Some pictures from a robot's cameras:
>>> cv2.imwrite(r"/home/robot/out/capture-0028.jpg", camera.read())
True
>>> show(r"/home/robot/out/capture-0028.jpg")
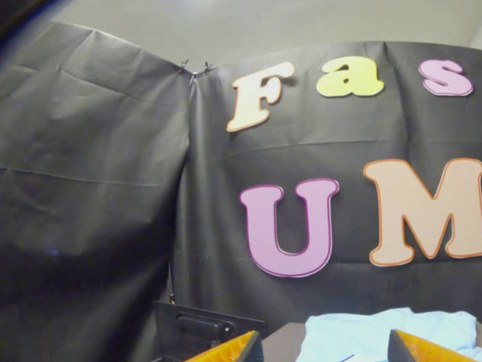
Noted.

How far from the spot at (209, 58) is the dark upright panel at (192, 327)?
Approximately 1.274 m.
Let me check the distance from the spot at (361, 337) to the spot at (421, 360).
Approximately 0.228 m.
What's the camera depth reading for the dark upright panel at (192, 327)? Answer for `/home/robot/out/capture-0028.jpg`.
Approximately 0.473 m.
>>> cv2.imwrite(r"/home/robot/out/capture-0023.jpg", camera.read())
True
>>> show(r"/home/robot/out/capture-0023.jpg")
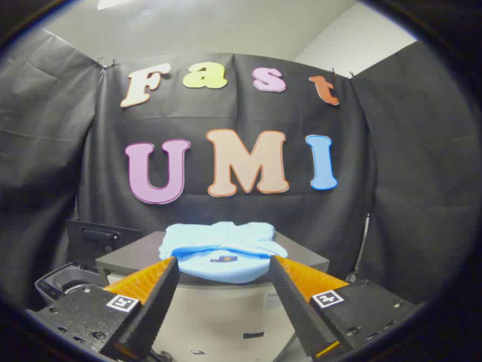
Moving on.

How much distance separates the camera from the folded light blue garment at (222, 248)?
Approximately 0.268 m.
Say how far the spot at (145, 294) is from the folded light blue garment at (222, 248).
Approximately 0.203 m.
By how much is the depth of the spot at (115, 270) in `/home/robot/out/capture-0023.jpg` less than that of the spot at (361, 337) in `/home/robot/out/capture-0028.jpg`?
0.058 m.
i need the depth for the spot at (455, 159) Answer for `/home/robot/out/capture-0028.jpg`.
Approximately 0.472 m.
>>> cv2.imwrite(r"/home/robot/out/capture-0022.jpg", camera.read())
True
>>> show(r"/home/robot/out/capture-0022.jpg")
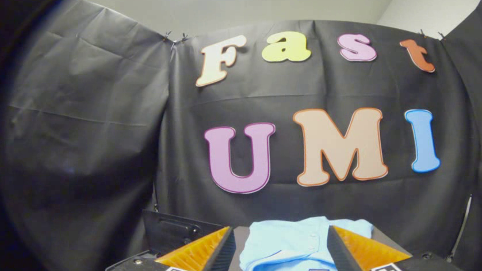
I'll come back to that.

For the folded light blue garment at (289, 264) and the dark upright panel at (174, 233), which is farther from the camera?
The dark upright panel.
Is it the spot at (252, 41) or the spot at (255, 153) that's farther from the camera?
The spot at (252, 41).
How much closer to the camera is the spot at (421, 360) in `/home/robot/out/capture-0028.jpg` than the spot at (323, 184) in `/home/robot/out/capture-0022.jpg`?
0.473 m.
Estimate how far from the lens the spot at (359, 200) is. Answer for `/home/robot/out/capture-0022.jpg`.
Approximately 0.481 m.
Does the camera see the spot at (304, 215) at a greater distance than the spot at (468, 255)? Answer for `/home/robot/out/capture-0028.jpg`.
Yes.
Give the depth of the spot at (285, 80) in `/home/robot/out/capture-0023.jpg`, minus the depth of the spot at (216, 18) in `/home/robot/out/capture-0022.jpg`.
-0.276 m.
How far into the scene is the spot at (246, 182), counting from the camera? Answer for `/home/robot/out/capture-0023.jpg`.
Approximately 0.661 m.
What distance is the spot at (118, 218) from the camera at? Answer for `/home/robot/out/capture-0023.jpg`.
Approximately 0.601 m.
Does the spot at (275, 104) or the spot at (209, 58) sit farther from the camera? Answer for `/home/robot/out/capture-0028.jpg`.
The spot at (209, 58).
